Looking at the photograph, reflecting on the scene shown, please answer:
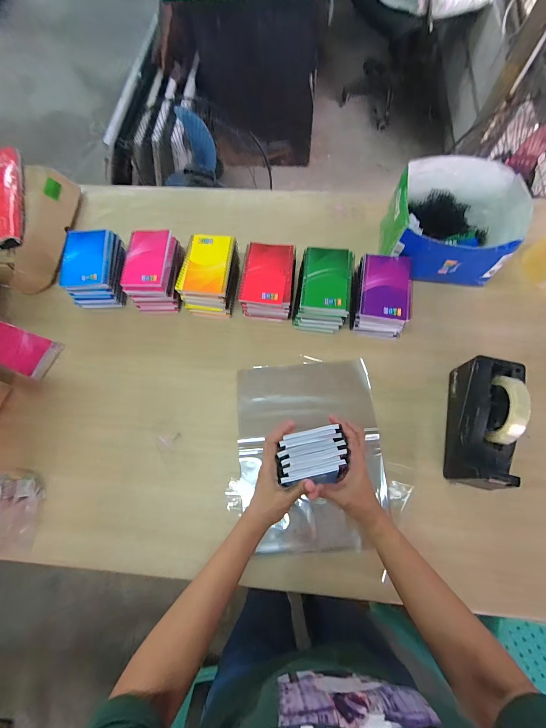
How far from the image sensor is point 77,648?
138.6cm

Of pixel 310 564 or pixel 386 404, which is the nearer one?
pixel 310 564

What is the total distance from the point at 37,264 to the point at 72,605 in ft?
5.477

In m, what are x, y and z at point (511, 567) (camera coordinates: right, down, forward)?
(0.436, 0.373, 0.552)

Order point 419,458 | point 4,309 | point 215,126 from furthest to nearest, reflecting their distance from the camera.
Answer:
point 215,126 > point 4,309 > point 419,458

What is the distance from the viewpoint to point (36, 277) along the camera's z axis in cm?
70.2

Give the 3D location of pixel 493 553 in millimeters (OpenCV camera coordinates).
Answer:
(407, 349, 554)

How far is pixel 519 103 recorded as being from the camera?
1.560 metres

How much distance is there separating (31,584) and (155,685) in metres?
1.861

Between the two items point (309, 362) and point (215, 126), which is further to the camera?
point (215, 126)

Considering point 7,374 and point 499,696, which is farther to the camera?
point 7,374

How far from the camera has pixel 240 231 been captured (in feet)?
2.631

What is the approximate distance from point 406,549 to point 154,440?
0.474 meters

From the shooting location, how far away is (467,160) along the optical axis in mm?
607

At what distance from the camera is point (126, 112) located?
6.393ft

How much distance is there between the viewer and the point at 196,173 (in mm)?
942

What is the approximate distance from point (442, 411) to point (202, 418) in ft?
1.558

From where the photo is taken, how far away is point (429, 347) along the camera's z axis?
0.656 m

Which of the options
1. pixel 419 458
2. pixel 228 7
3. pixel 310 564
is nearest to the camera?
pixel 310 564

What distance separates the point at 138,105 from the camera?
2.103 meters

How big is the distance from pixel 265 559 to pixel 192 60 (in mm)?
2586

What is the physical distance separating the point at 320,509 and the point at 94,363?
56.1 cm

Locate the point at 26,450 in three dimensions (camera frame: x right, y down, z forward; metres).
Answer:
(-0.491, 0.171, 0.598)
